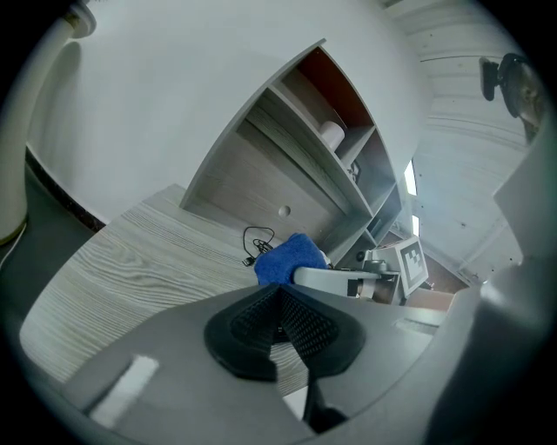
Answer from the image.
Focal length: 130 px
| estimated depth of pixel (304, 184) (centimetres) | 49.8 |
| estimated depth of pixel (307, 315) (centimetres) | 6.7 |
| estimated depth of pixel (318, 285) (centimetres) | 13.4 |
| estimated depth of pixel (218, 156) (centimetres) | 35.1 |
